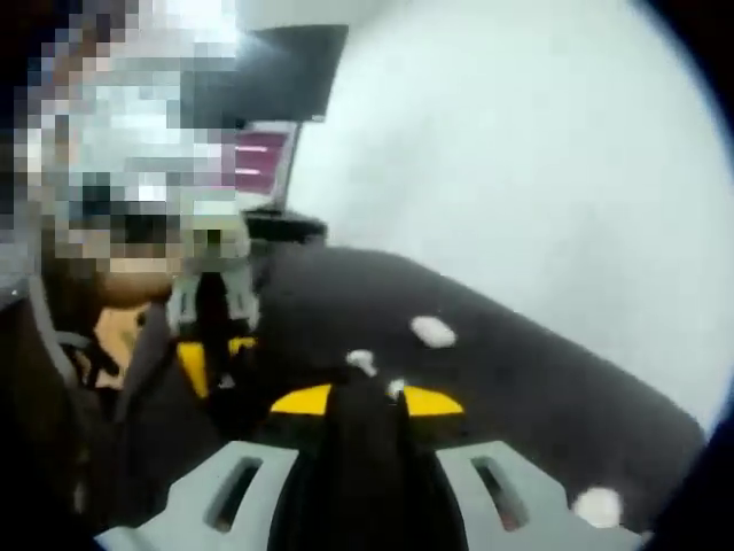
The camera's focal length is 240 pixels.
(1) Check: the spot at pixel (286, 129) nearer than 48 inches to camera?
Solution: yes
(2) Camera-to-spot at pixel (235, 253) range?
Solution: 8.3 inches
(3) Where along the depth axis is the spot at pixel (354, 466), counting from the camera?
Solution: 4.8 inches
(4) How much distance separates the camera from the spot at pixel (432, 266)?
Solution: 30.0 inches
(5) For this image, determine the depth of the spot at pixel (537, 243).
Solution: 18.3 inches
